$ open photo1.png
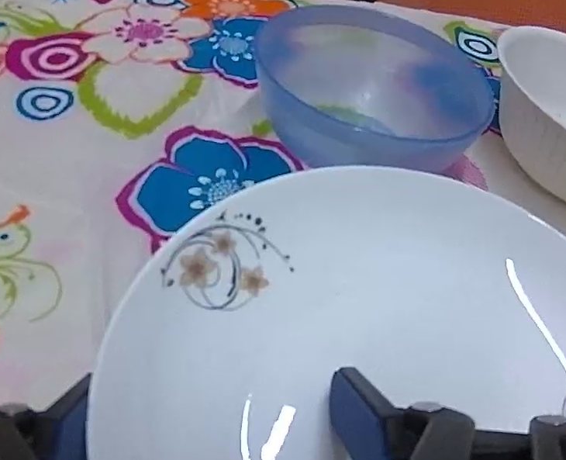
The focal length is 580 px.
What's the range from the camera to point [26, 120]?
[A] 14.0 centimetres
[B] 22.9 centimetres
B
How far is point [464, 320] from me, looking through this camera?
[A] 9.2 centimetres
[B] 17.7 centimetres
B
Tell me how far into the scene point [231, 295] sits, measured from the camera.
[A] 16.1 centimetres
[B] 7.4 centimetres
A
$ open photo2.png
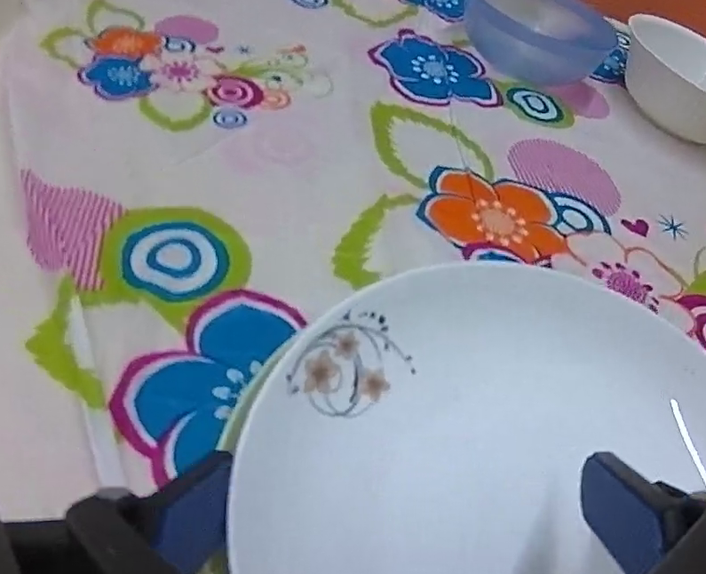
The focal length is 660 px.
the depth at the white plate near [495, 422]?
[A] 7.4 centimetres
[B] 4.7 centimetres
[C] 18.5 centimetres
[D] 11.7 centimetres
C
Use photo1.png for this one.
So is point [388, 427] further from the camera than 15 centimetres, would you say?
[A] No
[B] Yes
A
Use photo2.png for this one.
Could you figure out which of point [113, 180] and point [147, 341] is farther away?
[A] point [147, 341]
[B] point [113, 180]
B
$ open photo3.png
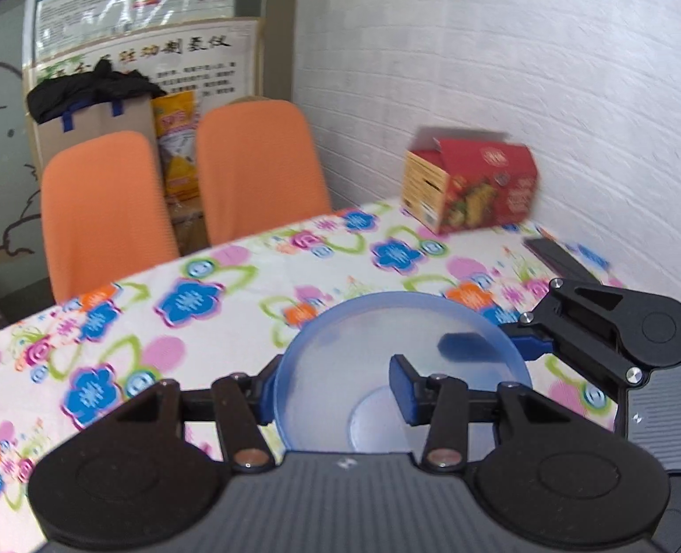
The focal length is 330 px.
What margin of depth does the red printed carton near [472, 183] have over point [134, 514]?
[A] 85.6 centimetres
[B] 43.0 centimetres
B
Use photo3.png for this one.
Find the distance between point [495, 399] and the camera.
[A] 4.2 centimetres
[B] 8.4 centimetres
B
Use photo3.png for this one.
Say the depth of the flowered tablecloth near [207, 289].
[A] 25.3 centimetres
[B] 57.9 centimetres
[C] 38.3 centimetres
C
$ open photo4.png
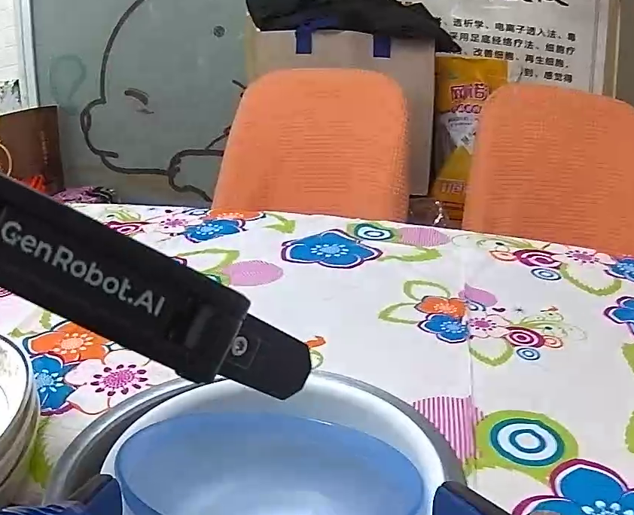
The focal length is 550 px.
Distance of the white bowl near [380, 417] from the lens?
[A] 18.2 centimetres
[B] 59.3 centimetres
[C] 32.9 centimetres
A
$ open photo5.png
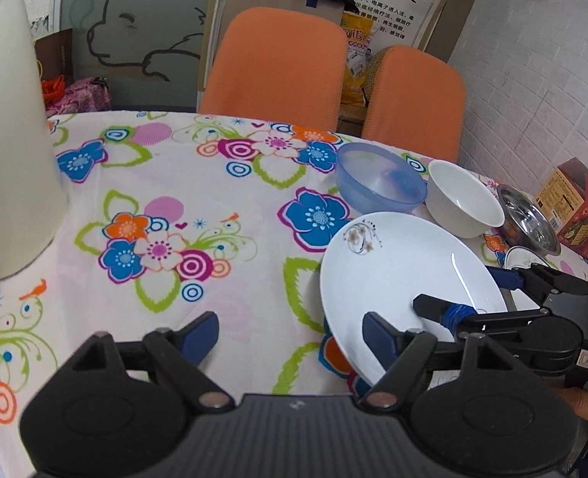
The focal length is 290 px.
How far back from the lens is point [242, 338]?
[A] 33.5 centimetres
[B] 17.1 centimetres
B
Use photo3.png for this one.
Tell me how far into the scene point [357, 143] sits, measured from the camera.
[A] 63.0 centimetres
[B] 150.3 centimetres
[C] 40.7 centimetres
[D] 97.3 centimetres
D
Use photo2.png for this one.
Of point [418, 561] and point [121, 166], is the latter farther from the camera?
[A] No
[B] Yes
B
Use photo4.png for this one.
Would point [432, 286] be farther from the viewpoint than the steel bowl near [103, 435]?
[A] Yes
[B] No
A
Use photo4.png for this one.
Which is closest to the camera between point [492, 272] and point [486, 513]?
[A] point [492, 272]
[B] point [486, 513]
B
